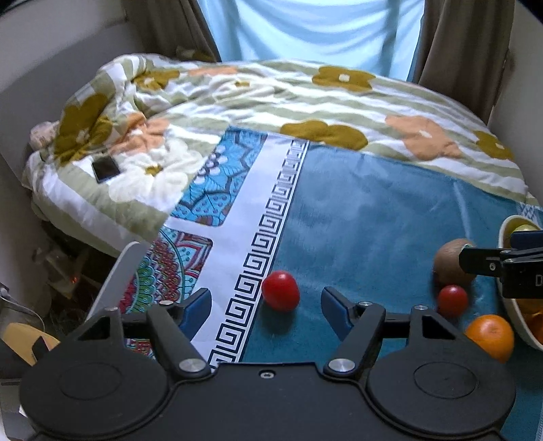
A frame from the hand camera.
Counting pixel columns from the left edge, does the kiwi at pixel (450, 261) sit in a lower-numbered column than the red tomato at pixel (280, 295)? no
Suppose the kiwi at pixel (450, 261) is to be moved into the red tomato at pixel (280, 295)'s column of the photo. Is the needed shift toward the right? no
